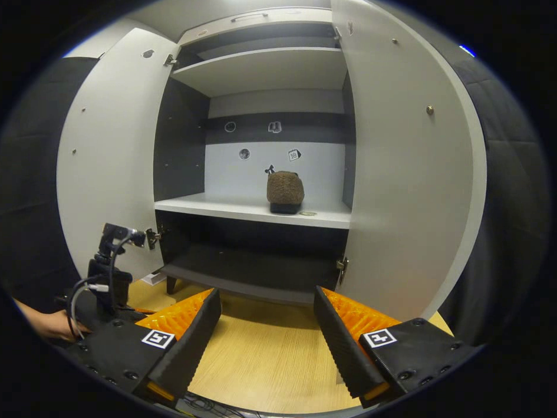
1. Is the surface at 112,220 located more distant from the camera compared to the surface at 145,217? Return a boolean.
false
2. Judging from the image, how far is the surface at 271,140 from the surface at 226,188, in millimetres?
247
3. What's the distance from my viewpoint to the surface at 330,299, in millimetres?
122
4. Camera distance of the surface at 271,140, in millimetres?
578
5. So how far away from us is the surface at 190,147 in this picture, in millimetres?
533
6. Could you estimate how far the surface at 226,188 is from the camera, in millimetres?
646
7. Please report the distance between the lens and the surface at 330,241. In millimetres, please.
573
